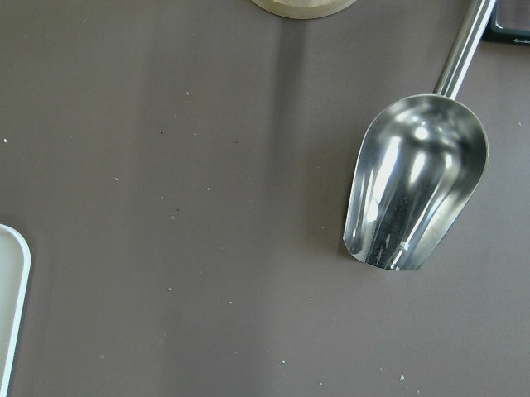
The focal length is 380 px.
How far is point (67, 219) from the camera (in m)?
0.352
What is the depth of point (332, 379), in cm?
33.1
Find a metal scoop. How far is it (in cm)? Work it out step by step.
Pixel: (414, 190)
Endpoints: (384, 109), (487, 160)
Apparent span = sqrt((487 - 384)^2 + (160 - 109)^2) = 115 px
Physical span ≈ 8.7 cm
Distance = focal length * physical span / apparent span = 380 * 8.7 / 115 = 28.7 cm
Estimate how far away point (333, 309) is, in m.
0.335
